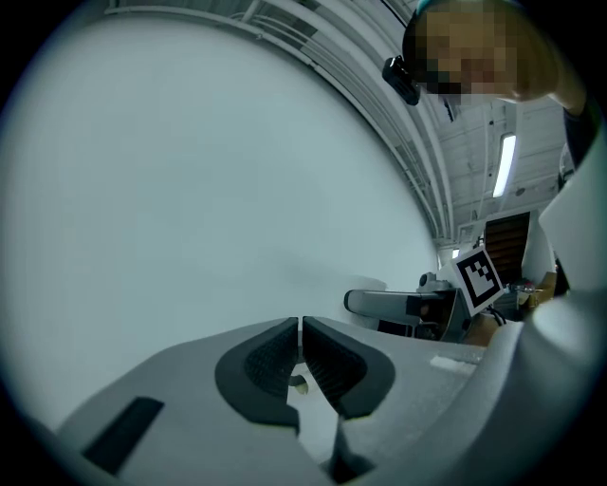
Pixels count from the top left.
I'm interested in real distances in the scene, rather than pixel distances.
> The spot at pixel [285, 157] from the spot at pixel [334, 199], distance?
Approx. 220 millimetres.
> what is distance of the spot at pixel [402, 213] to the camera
Approx. 1118 millimetres.
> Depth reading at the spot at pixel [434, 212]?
Approx. 2038 millimetres.
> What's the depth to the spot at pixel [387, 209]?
Approx. 855 millimetres.
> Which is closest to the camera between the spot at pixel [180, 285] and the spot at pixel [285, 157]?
The spot at pixel [180, 285].
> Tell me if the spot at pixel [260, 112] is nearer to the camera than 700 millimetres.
Yes.
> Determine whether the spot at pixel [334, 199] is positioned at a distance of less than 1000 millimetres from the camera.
Yes.
